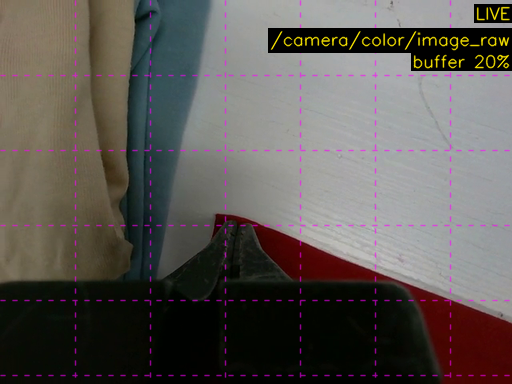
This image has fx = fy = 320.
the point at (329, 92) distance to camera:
16.2 centimeters
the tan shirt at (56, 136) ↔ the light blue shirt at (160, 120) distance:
6.5 centimeters
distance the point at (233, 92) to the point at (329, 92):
5.0 centimeters
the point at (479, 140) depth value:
15.7 centimeters
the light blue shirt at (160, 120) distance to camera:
15.4 centimeters
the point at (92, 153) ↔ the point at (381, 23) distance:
15.8 centimeters
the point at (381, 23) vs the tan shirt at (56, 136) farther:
the point at (381, 23)
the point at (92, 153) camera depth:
9.7 centimeters
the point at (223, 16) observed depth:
16.9 centimeters
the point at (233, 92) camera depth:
16.4 centimeters
